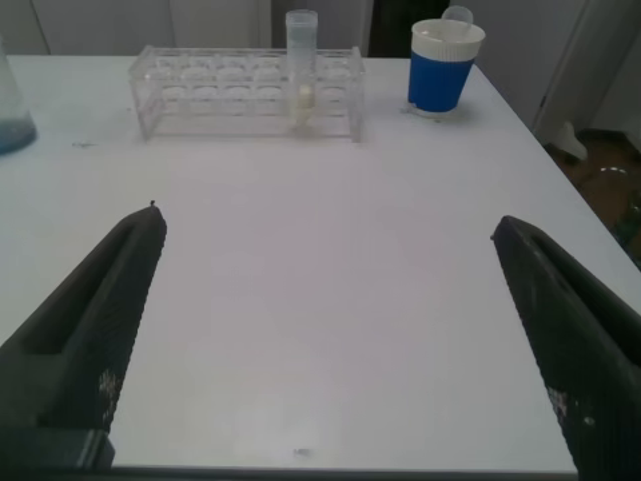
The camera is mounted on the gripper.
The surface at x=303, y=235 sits 361 millimetres from the camera.
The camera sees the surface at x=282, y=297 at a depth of 313 millimetres.
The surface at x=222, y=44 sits 1149 millimetres from the camera.
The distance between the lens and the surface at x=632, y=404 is 70 millimetres.
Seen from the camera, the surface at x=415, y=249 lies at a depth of 356 millimetres.
